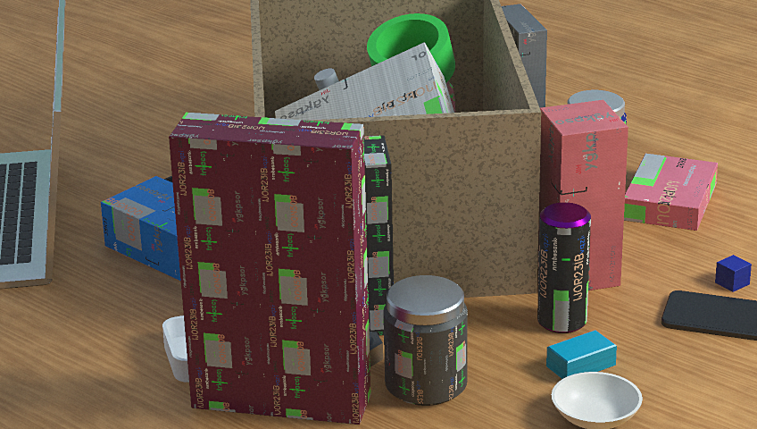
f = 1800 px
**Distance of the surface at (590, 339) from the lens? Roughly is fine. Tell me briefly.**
Estimated at 186 centimetres.

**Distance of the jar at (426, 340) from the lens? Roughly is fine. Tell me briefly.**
Estimated at 176 centimetres.

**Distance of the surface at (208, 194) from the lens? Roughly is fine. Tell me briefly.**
Estimated at 169 centimetres.

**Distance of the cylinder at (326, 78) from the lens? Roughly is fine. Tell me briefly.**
Estimated at 214 centimetres.

